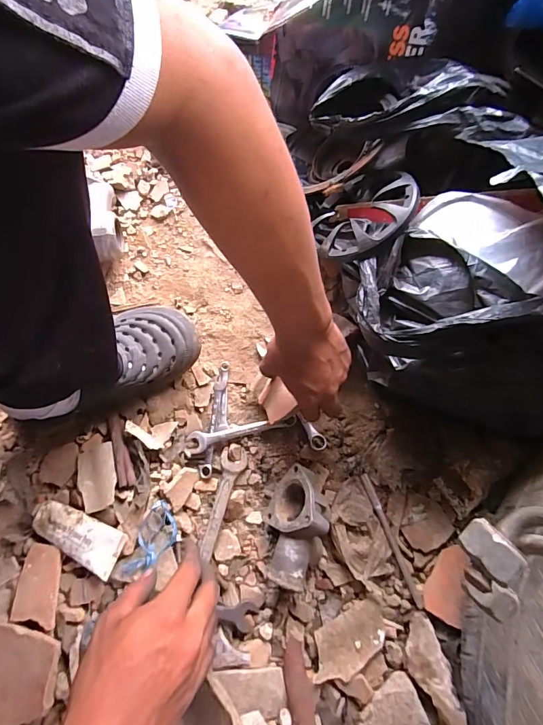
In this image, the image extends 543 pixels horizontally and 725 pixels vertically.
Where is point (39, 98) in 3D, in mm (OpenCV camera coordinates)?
(-78, -89, 111)

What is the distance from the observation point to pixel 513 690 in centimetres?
39.3

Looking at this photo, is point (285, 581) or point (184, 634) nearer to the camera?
point (184, 634)

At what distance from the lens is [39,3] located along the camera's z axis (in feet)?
0.318

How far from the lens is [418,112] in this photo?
0.458 metres

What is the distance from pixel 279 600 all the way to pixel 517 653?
0.734ft

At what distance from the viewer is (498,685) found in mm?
406

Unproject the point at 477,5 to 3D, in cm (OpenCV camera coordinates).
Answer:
(28.3, -49.3, 46.8)

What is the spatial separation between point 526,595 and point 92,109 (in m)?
0.490

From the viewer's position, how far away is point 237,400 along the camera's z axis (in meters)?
0.552

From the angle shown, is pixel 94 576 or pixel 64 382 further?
pixel 94 576

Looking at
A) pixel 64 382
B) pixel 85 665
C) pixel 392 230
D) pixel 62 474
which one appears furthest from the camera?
pixel 62 474

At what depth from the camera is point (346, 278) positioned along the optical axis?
52.3 cm

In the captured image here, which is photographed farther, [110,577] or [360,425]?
[360,425]

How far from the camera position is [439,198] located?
0.478 m

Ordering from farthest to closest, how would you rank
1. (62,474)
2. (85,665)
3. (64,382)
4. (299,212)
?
1. (62,474)
2. (64,382)
3. (85,665)
4. (299,212)

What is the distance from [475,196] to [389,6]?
0.318 m

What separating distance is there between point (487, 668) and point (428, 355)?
277mm

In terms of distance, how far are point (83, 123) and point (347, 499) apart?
48.7cm

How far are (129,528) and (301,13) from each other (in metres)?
0.755

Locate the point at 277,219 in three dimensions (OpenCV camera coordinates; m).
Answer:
(0.004, -0.097, 0.245)

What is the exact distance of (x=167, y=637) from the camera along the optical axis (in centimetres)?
34.3

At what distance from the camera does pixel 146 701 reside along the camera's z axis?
322 millimetres
